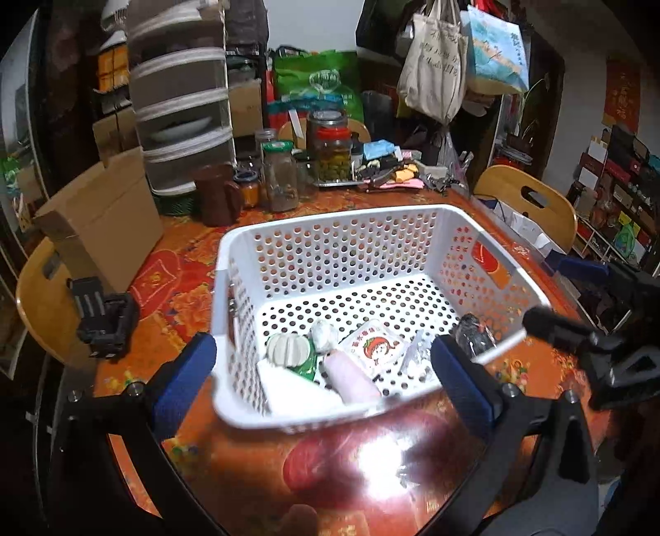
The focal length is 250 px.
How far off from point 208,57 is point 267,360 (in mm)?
566

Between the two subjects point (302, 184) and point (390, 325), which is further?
point (302, 184)

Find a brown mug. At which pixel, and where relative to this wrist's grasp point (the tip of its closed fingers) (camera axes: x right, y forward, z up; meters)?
(219, 196), offset (-0.206, 0.332, 0.164)

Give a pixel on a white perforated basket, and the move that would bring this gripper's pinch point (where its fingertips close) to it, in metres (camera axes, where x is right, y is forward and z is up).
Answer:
[512,276], offset (0.210, 0.096, 0.018)

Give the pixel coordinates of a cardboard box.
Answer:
(103, 219)

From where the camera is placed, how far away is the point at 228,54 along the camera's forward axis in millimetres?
656

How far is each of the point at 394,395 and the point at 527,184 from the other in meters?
0.863

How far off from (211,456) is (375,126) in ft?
4.192

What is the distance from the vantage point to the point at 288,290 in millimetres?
337

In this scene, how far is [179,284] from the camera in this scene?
1.218 feet

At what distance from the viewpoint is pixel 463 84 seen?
62.0cm

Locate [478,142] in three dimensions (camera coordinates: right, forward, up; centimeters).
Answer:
(70.7, 91.1, 54.3)

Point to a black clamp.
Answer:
(103, 318)

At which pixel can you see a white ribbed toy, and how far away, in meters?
[289, 351], 0.242 meters

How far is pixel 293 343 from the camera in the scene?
24.5 centimetres

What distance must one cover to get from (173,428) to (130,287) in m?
0.417

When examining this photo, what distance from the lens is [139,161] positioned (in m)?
0.362

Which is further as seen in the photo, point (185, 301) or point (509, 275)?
point (185, 301)

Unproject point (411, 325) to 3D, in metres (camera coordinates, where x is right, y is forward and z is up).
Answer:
(0.113, 0.307, -0.082)

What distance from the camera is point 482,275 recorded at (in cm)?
27.5

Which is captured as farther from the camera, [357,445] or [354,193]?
[354,193]

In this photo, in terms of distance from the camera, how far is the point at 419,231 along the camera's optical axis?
33.3 cm
